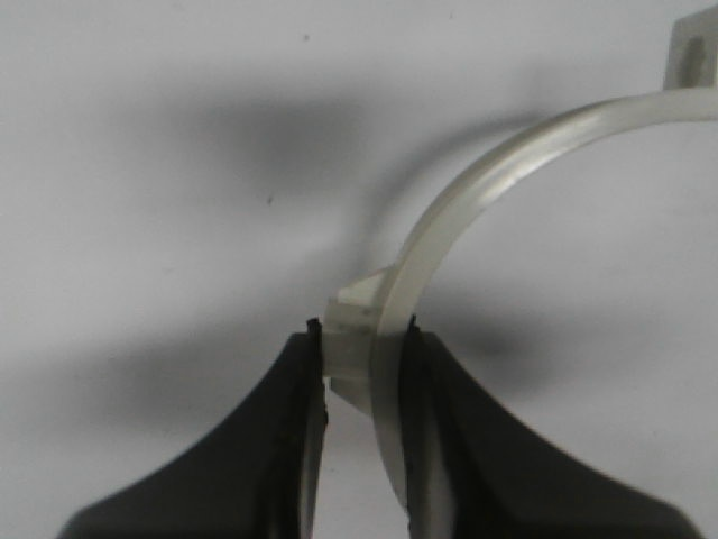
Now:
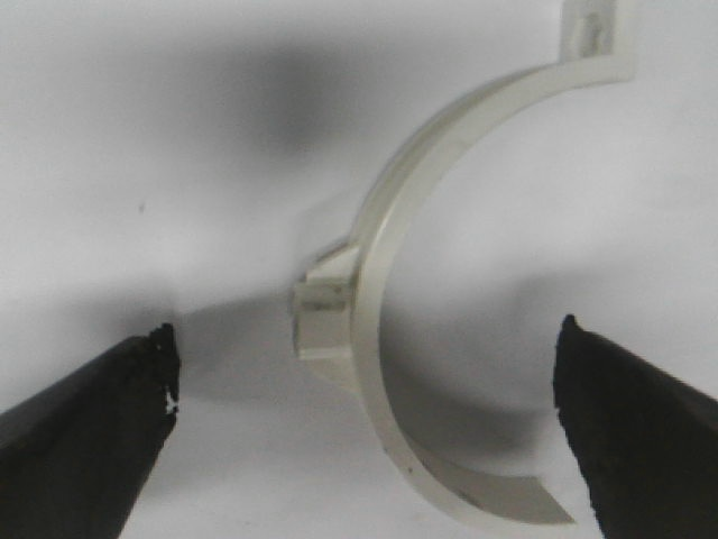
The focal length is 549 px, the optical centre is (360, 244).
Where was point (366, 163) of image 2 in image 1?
[447, 164]
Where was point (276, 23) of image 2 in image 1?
[383, 49]
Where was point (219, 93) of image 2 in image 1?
[335, 103]
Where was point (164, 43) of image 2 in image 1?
[297, 62]
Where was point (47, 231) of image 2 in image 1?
[197, 208]
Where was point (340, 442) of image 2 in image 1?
hidden
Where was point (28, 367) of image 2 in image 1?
[172, 318]
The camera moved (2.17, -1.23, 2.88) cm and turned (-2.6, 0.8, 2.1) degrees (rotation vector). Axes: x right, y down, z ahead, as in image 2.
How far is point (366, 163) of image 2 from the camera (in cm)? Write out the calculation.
Match in image 1: (447, 164)
Lens distortion: small
Without the rotation = (447, 164) rotated by (2.6, -0.8, -2.1) degrees = (436, 136)
Shift in x = 436 - 366 = 70 px
Pixels from centre = 436 - 360 = 76 px
Depth = (focal length · move right - pixels from centre · move ahead) / shift = (549 · 2.17 - 76 · 2.88) / 70 = (1191.33 - 218.88) / 70 = 972.45 / 70 = 13.9 cm
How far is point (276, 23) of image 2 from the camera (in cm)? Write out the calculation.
Match in image 1: (383, 49)
Lens distortion: small
Without the rotation = (383, 49) rotated by (2.6, -0.8, -2.1) degrees = (368, 20)
Shift in x = 368 - 276 = 92 px
Pixels from centre = 368 - 360 = 8 px
Depth = (focal length · move right - pixels from centre · move ahead) / shift = (549 · 2.17 - 8 · 2.88) / 92 = (1191.33 - 23.04) / 92 = 1168.29 / 92 = 12.7 cm
